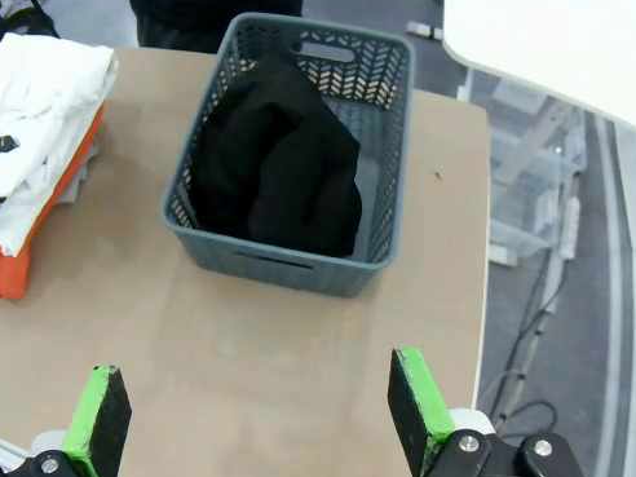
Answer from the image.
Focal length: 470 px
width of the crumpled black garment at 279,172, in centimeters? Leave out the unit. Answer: 16.4
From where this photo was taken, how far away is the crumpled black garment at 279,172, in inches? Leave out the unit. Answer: 16.5
